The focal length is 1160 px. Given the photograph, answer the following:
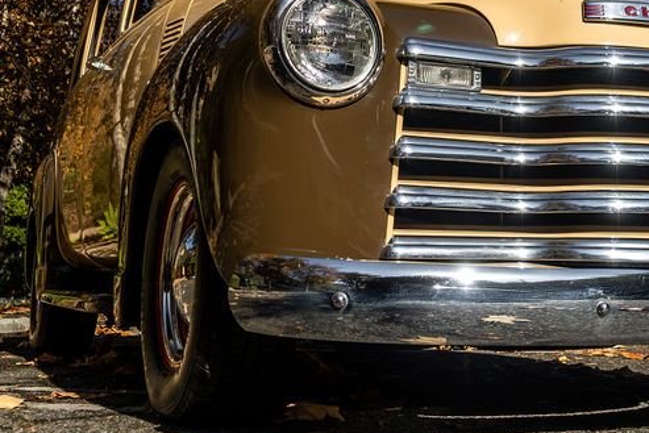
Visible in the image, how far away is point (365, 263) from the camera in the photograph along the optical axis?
10.0 ft

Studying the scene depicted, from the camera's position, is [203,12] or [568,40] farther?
[203,12]

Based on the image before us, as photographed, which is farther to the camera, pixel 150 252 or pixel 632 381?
pixel 632 381

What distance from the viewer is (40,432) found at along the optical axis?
3.66 m

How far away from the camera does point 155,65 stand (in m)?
4.43

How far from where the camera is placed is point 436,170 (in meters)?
3.29

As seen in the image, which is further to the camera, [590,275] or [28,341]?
[28,341]

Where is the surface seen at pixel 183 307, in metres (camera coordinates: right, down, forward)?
(-0.44, 0.29, 3.80)

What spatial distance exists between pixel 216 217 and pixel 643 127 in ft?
4.25

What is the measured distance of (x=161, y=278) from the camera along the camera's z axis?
3986 mm

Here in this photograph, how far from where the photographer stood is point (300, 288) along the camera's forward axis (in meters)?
3.04

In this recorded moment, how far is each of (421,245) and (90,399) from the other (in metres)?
1.87

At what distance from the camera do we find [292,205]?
323cm

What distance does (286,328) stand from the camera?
305cm

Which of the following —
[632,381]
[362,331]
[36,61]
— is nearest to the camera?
[362,331]

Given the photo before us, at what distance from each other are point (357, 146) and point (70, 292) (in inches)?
105

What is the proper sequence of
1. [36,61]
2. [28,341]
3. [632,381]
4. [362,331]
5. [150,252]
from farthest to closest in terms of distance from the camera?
1. [36,61]
2. [28,341]
3. [632,381]
4. [150,252]
5. [362,331]

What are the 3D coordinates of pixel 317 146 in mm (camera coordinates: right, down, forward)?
(-17, -193, 3238)

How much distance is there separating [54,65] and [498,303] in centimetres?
1629

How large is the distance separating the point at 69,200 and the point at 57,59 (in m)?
13.2

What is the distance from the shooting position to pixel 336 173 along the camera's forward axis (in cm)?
324

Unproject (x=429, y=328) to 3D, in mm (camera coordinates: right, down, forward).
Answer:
(275, 291, 3046)

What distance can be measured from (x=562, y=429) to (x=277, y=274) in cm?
116
